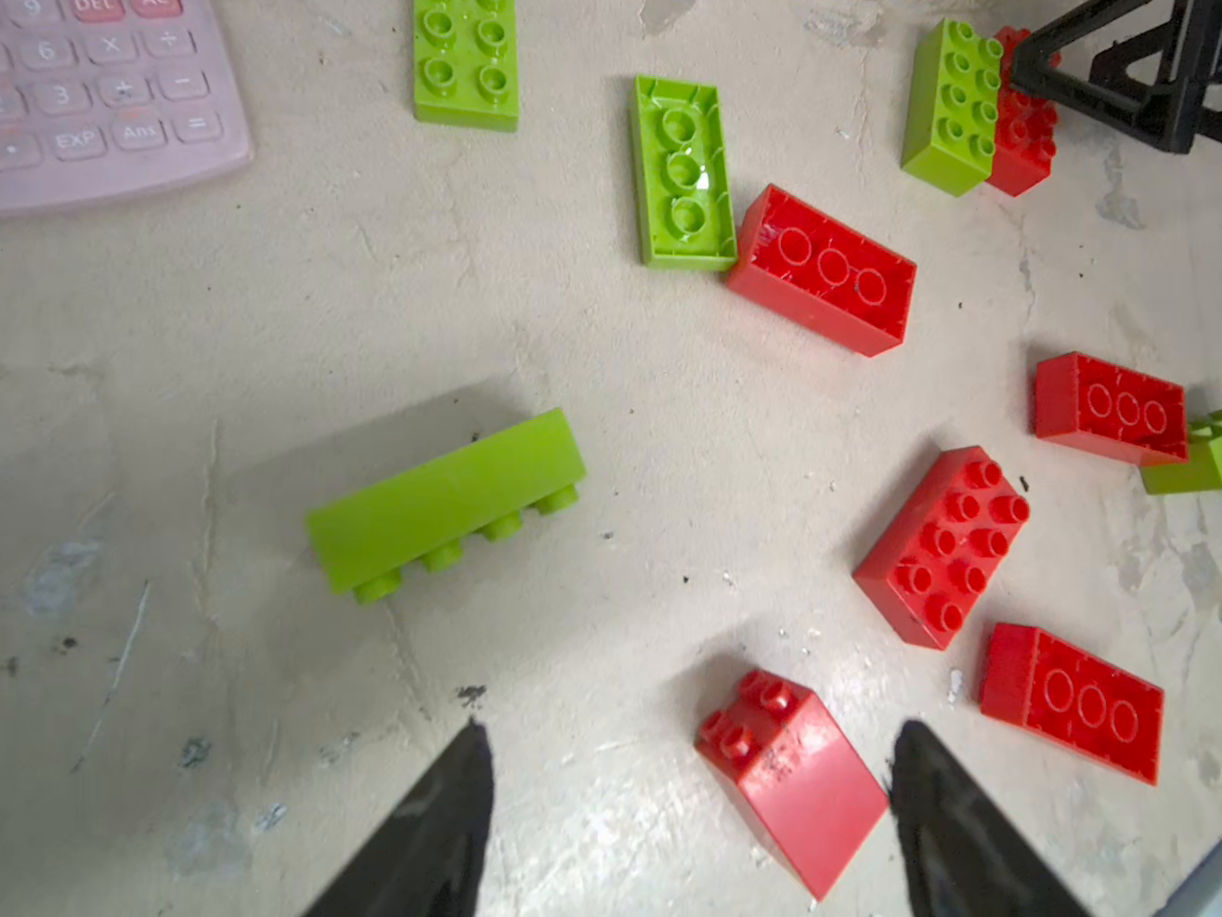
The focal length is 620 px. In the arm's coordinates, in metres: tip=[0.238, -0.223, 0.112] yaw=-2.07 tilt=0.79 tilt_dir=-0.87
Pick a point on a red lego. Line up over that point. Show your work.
Red lego: at (773, 741)
Where the gripper would land: (571, 662)
Error right in the picture ≈ 0.050 m
Error up in the picture ≈ -0.017 m
Picture right, in the arm's axes = (cos(yaw), sin(yaw)) = (cos(-2.07), sin(-2.07)) = (-0.479, -0.878)
Picture up, in the arm's axes = (-sin(yaw), cos(yaw)) = (0.878, -0.479)
Move = error right × picture right + error up × picture up = 0.050 × (-0.479, -0.878) + (-0.017) × (0.878, -0.479) = (-0.039, -0.036) m
Target = tip + move = (0.238, -0.223) + (-0.039, -0.036) = (0.199, -0.259) m
Length of the move = √((-0.039)² + (-0.036)²) = 0.053 m
Lined up before moving (within 0.02 m)? 0.053 ≥ 0.02, so no
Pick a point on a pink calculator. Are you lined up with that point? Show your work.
Pink calculator: at (24, 13)
Where the gripper would land: (571, 662)
Error right in the picture ≈ -0.148 m
Error up in the picture ≈ 0.154 m
Picture right, in the arm's axes = (cos(yaw), sin(yaw)) = (cos(-2.07), sin(-2.07)) = (-0.479, -0.878)
Picture up, in the arm's axes = (-sin(yaw), cos(yaw)) = (0.878, -0.479)
Move = error right × picture right + error up × picture up = -0.148 × (-0.479, -0.878) + 0.154 × (0.878, -0.479) = (0.206, 0.056) m
Target = tip + move = (0.238, -0.223) + (0.206, 0.056) = (0.444, -0.167) m
Length of the move = √(0.206² + 0.056²) = 0.213 m
Lined up (within 0.02 m)? 0.213 ≥ 0.02, so no
